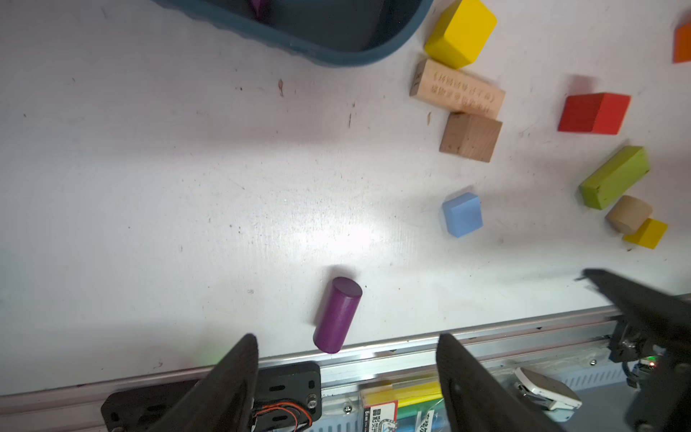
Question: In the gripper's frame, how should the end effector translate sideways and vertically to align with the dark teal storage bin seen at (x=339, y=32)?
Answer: Left: 0.5 cm / up: 11.8 cm

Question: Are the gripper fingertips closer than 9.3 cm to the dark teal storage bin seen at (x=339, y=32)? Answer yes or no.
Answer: No

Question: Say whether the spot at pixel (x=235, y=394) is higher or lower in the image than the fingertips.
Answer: Lower

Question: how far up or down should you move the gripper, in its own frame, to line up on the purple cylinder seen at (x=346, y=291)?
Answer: Down: 7.0 cm

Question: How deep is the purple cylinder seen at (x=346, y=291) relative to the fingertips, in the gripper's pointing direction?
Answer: 10.2 cm

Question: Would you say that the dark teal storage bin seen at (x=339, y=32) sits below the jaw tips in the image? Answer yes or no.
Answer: No

